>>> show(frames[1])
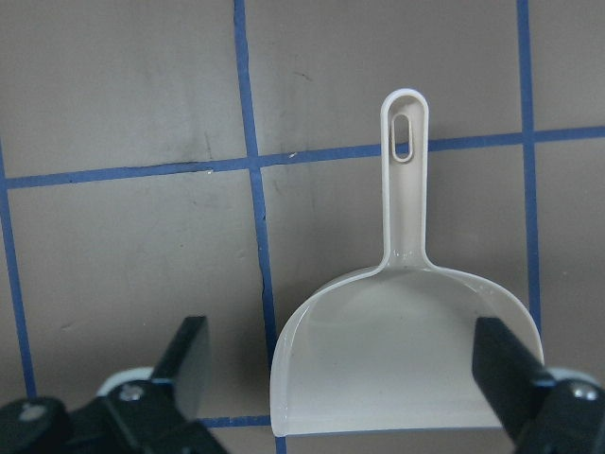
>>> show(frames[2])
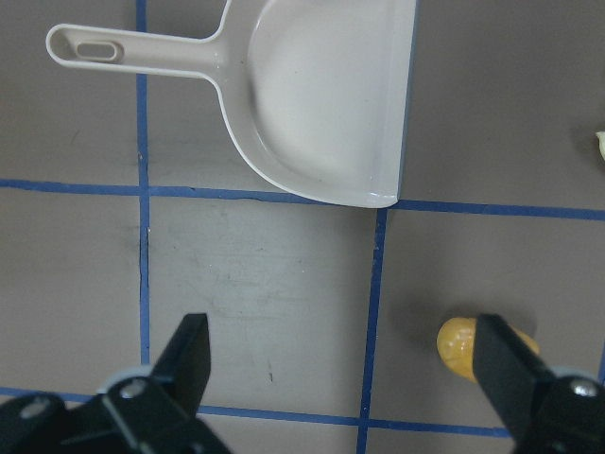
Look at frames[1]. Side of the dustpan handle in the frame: right.
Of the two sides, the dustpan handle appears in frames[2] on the left.
